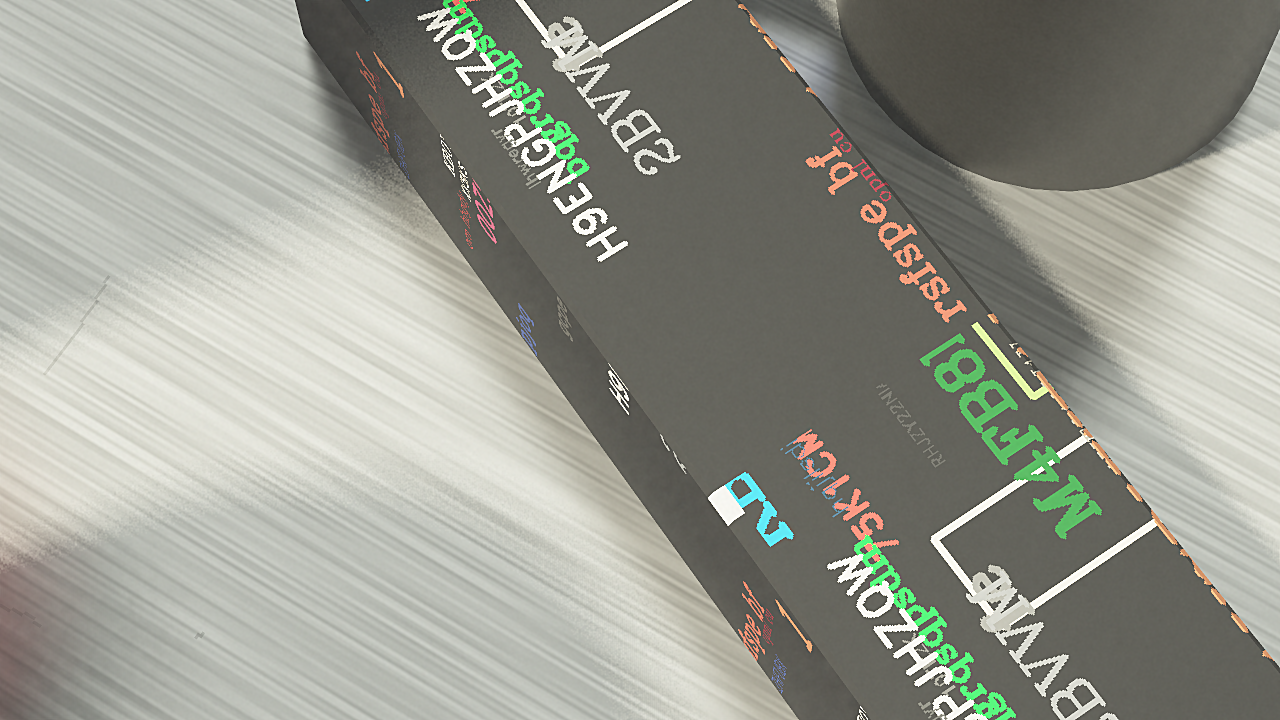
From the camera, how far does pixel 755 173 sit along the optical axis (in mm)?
325

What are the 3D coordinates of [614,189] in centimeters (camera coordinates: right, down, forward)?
(-0.3, -2.2, 32.4)

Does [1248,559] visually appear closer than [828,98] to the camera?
Yes

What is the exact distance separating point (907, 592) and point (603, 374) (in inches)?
1.96

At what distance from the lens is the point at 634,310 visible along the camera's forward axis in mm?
317

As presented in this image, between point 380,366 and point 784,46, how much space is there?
7.9cm

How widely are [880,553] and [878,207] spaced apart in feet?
0.156

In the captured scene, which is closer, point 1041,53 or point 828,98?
point 1041,53

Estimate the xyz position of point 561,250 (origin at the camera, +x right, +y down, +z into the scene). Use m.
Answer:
(-0.010, -0.014, 0.321)

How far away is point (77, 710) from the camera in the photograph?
0.335 m

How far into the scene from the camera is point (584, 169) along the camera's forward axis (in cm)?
32.6

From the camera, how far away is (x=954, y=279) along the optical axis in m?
0.319

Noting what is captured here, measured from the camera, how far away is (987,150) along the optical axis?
1.178ft

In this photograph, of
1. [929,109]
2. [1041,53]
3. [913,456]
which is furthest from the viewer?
[929,109]

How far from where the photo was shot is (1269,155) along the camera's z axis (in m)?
0.368

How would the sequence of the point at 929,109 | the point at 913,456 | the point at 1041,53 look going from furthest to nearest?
the point at 929,109 → the point at 1041,53 → the point at 913,456

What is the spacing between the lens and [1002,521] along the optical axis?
306mm

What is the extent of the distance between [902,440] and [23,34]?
155mm

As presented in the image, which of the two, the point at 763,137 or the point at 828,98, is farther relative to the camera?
the point at 828,98

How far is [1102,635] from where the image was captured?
0.300 meters

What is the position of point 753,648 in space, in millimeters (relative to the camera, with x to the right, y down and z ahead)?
(15, 39, 334)

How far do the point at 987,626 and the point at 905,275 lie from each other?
48 millimetres

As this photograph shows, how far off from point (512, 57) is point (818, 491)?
0.241 ft
